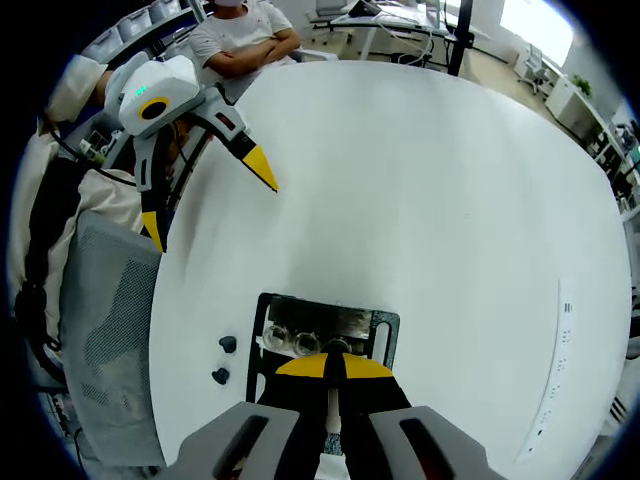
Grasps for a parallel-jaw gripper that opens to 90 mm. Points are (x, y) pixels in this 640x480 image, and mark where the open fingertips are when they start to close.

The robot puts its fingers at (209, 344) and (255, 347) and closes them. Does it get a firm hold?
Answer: Yes

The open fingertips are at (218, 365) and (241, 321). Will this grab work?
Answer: No

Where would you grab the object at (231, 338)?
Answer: [[220, 333], [239, 356]]

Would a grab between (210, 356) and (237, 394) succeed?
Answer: Yes

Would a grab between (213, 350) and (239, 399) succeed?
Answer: Yes

